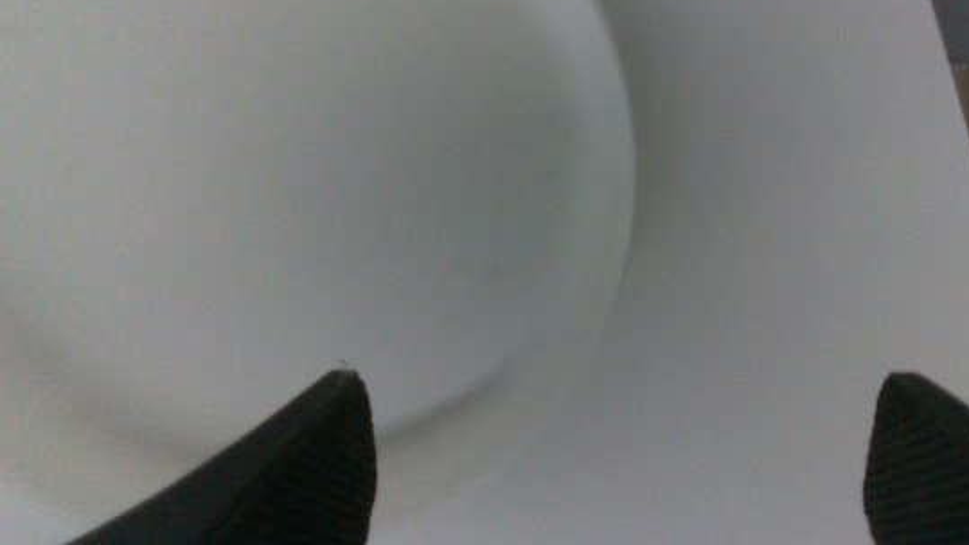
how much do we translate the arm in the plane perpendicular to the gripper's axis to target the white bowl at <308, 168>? Just 7.6 cm left and 1.2 cm up.
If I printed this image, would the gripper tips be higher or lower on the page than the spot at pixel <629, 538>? In the image, the gripper tips appear higher than the spot at pixel <629, 538>.
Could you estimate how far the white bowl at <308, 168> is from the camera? Roughly 21.5 cm.
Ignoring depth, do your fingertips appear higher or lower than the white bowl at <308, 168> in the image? In the image, the fingertips appear lower than the white bowl at <308, 168>.
